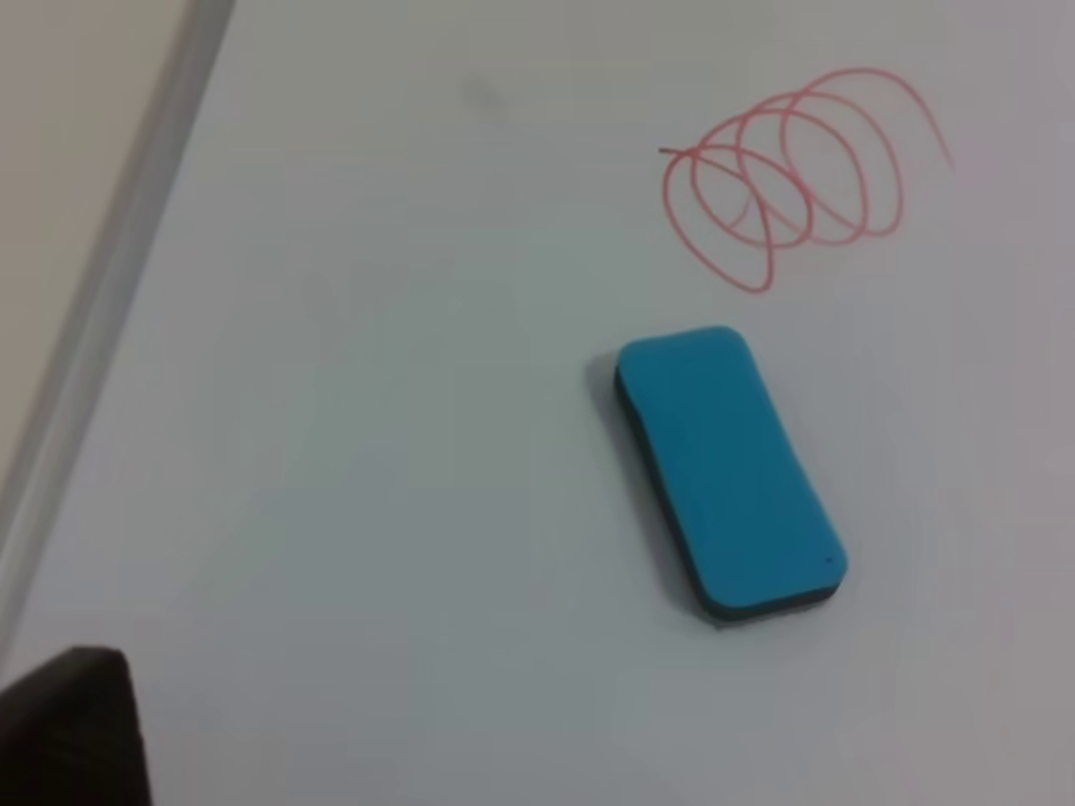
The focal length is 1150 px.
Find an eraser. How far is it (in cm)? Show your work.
Pixel: (730, 475)
Edges: (658, 499), (791, 446)
Size in the image = √((791 − 658)² + (499 − 446)²) = 143 px
Actual size ≈ 4.9 cm
Depth = focal length × actual size / size in the image = 1150 × 4.9 / 143 = 39.4 cm
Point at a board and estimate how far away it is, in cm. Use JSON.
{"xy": [399, 479], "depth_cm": 38.5}
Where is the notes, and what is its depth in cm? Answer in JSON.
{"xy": [797, 172], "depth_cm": 47.0}
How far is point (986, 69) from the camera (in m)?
0.508
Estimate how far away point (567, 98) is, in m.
0.484
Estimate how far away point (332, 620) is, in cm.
35.5
